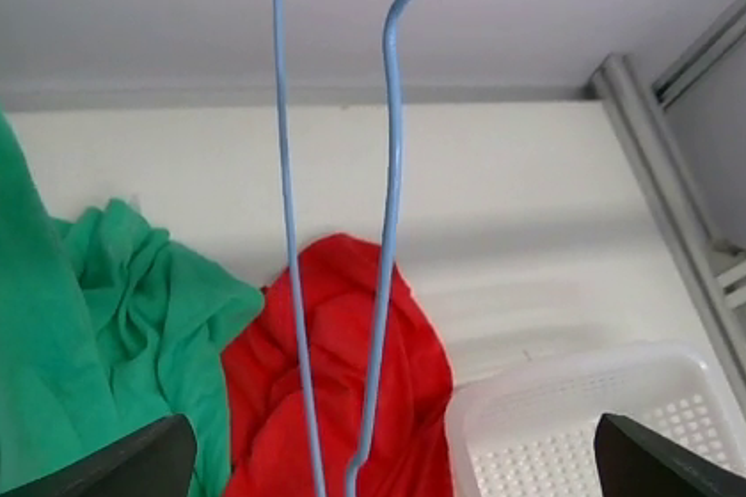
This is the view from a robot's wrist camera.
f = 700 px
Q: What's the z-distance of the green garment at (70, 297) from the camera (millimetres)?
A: 424 millimetres.
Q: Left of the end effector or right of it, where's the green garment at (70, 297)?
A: Left.
